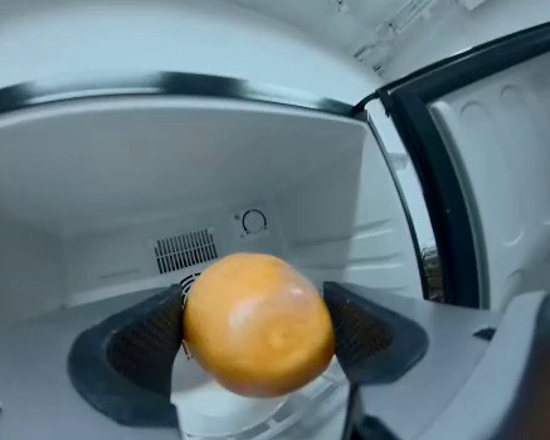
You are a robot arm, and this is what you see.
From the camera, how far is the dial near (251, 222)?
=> 328 mm.
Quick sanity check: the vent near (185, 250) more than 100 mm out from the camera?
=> Yes.
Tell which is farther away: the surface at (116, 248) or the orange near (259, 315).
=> The surface at (116, 248).
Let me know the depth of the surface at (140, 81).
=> 69 mm.
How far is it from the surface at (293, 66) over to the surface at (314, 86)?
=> 218 mm.
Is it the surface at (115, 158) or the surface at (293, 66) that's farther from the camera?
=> The surface at (293, 66).
